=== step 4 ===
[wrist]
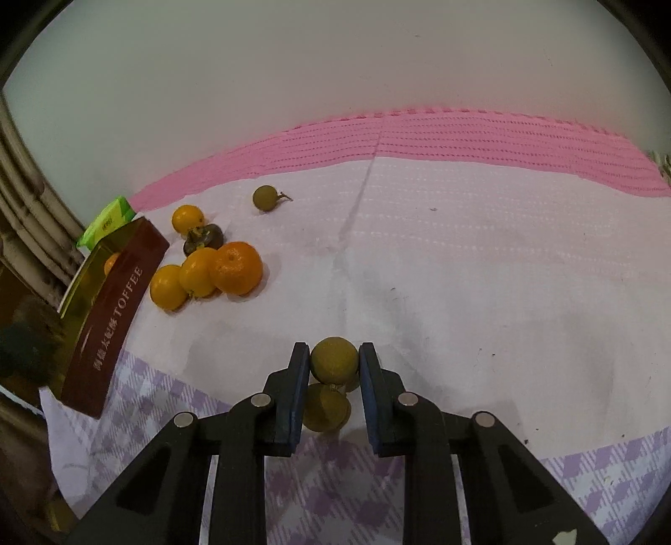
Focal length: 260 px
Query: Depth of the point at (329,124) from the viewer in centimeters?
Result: 34 cm
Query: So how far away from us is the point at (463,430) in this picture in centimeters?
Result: 6 cm
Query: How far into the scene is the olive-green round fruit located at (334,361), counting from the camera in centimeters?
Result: 10 cm
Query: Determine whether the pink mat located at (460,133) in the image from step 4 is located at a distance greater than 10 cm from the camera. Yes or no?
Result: yes
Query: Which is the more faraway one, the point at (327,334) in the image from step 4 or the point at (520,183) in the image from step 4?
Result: the point at (520,183) in the image from step 4
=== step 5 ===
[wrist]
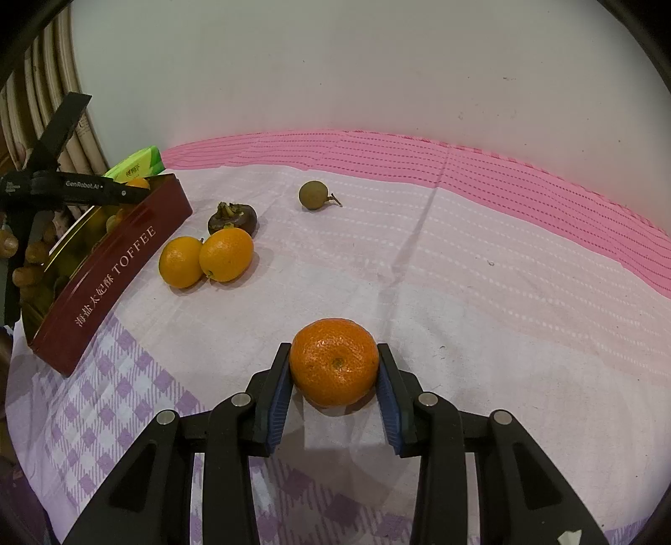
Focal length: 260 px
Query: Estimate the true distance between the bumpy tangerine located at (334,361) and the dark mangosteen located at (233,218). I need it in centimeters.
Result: 15 cm
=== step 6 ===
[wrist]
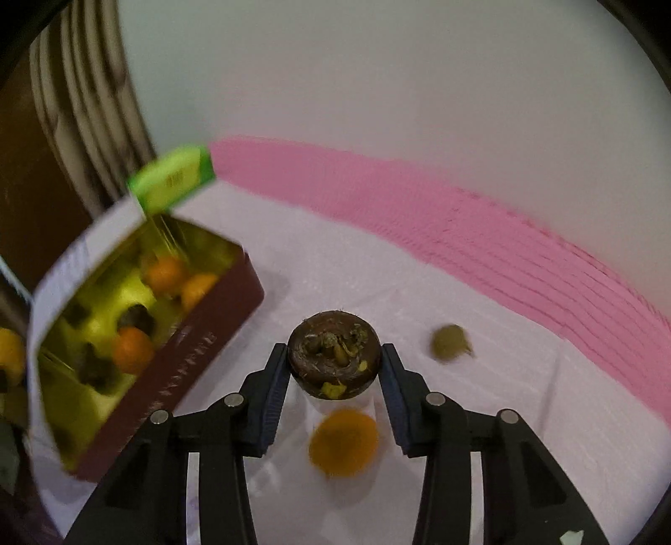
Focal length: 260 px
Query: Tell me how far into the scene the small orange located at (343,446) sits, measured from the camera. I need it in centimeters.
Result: 11 cm
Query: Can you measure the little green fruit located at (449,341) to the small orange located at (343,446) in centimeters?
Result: 9 cm
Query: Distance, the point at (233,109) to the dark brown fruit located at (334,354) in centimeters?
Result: 54 cm
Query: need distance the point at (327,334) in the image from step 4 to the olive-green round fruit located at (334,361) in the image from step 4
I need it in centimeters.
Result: 4 cm
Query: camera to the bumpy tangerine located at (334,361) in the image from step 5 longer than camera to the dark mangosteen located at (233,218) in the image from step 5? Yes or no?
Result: no
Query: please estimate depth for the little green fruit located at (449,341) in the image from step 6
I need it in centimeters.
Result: 15 cm
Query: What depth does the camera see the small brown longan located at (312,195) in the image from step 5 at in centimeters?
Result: 21 cm
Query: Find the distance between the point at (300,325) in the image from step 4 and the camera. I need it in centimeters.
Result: 15 cm
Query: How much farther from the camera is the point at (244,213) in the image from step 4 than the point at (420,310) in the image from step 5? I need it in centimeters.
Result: 12 cm
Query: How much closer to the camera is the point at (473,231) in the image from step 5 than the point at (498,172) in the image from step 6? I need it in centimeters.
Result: 6 cm
